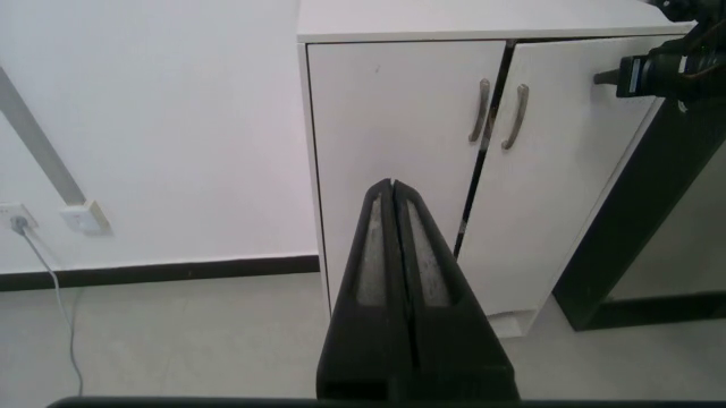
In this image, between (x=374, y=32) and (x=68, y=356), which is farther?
(x=68, y=356)

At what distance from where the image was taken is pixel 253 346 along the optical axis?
905 millimetres

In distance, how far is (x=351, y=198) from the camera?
0.541m

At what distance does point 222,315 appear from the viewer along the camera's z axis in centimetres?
96.0

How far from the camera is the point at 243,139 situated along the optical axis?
76.4 cm

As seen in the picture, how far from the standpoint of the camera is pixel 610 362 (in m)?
0.892

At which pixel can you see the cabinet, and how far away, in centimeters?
(397, 125), 47.2 centimeters

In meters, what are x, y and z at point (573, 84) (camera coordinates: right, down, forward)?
(0.270, -0.157, 0.466)

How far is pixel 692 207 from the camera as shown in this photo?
0.651 m

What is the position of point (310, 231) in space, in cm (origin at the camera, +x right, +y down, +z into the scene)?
(-12.9, 6.0, 95.3)

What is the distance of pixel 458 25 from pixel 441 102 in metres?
0.088

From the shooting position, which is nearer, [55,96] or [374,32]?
[374,32]

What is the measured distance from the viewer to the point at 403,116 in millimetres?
464

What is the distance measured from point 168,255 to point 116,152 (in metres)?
0.323

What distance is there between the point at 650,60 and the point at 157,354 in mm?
1075

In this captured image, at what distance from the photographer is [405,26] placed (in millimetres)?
402

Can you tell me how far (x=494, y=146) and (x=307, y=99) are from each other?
0.873 ft
